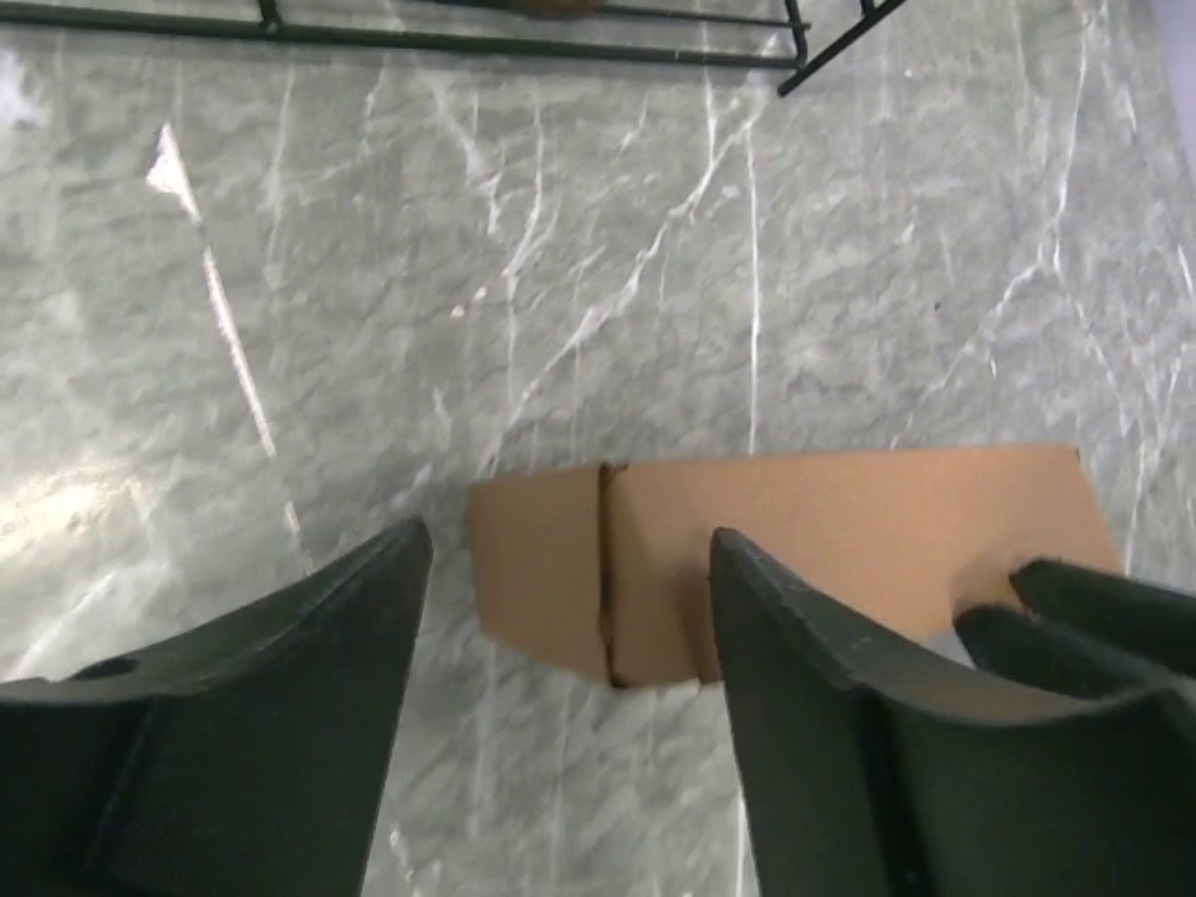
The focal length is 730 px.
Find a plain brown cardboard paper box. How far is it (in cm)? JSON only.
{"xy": [591, 555], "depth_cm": 16.2}
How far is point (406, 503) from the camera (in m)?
0.23
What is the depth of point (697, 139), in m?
0.30
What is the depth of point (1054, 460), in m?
0.23
